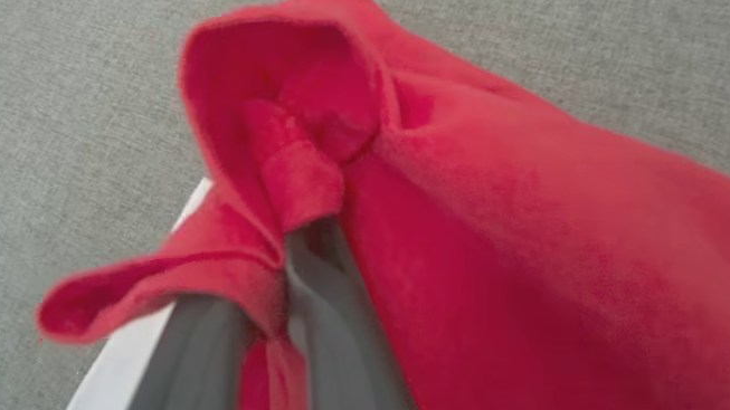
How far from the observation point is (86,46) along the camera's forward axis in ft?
0.643

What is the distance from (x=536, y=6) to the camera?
152 mm

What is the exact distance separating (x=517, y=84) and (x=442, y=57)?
2.0 cm

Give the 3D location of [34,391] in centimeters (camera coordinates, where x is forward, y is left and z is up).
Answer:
(15.9, 10.1, -5.8)

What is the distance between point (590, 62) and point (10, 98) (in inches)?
8.04

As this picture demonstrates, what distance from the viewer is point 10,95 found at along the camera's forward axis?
20.0 cm

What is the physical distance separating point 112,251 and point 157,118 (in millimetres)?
46

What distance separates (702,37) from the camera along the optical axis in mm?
138

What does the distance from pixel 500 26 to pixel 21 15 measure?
0.198 metres

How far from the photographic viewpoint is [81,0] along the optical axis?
20.7 cm

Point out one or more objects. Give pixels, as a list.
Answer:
- garment (582, 266)

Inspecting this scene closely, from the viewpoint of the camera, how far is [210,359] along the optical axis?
69 mm

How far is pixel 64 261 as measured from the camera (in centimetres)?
16.8

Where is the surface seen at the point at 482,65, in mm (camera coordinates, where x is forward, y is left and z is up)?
(150, -31, 38)

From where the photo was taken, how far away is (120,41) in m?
0.191
